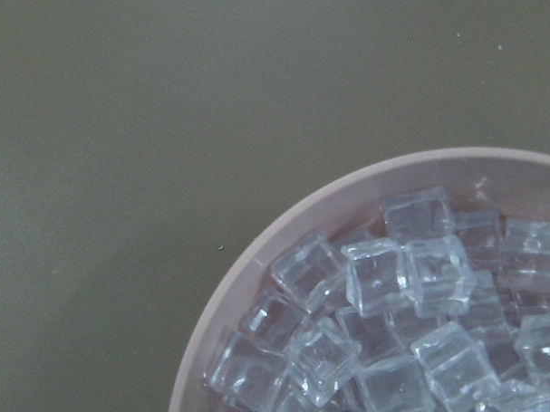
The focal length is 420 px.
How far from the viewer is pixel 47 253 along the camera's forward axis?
24.3cm

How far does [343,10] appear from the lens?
266 millimetres

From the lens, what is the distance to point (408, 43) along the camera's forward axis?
10.20 inches

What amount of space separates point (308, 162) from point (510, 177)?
115 millimetres

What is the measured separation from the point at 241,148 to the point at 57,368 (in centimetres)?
16.1

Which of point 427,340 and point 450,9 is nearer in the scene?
point 427,340

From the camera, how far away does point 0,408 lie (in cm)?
22.7

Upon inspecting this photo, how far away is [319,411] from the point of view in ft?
0.525

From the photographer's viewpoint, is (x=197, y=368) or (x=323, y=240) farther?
(x=323, y=240)

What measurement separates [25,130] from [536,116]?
306 millimetres

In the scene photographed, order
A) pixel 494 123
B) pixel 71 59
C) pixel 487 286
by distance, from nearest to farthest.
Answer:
pixel 487 286, pixel 494 123, pixel 71 59

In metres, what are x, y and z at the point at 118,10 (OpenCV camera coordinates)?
(-0.102, -0.127, 0.273)

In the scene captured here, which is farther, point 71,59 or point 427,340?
point 71,59

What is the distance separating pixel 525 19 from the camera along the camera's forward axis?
25.9cm

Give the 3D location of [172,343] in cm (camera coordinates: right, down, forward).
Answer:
(-5.6, 7.6, 22.9)

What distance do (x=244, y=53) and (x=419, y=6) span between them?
0.113 meters

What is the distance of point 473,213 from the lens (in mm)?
179

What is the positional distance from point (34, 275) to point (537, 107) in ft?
1.009

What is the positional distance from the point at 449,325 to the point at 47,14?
29.9cm

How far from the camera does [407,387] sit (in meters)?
0.160

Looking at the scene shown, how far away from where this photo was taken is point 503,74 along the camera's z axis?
0.828 feet

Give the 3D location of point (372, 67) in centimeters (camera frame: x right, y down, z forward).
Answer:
(5.9, -8.4, 25.7)

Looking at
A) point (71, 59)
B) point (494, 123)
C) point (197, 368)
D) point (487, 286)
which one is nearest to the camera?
point (197, 368)
